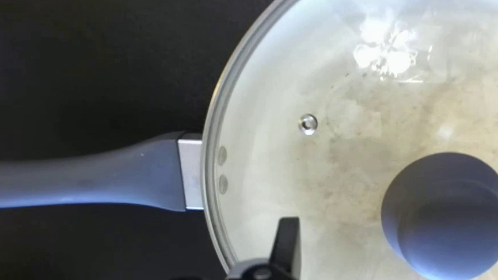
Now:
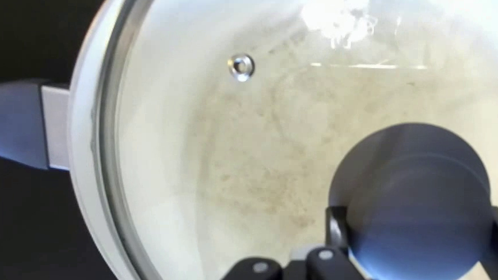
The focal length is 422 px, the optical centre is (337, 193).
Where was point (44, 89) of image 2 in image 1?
[180, 142]
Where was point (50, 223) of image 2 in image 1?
[171, 254]
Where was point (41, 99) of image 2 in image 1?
[178, 152]
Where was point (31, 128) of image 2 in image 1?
[171, 177]
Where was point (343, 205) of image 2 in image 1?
moved
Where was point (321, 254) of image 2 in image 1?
on the gripper
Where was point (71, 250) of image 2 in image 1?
[191, 276]
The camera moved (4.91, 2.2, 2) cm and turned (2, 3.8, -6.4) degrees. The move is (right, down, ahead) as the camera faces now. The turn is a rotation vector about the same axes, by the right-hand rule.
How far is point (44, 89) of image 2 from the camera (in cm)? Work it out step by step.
In image 1: (180, 142)
Lens distortion: small
With the camera's turn undone = (180, 142) rotated by (-2, -3.8, 6.4) degrees = (154, 137)
Disparity in x = 154 - 44 = 110 px
Pixels from centre = 154 - 337 = -183 px
Depth = (focal length × move right - pixels from centre × move ahead) / disparity = (422 × 4.91 - (-183) × 2) / 110 = (2072.02 - (-366)) / 110 = 2438.02 / 110 = 22.2 cm
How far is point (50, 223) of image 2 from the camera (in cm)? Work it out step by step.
In image 1: (171, 254)
Lens distortion: small
With the camera's turn undone = (171, 254) rotated by (-2, -3.8, 6.4) degrees = (130, 250)
Disparity in x = 130 - 50 = 80 px
Pixels from centre = 130 - 337 = -207 px
Depth = (focal length × move right - pixels from centre × move ahead) / disparity = (422 × 4.91 - (-207) × 2) / 80 = (2072.02 - (-414)) / 80 = 2486.02 / 80 = 31.1 cm
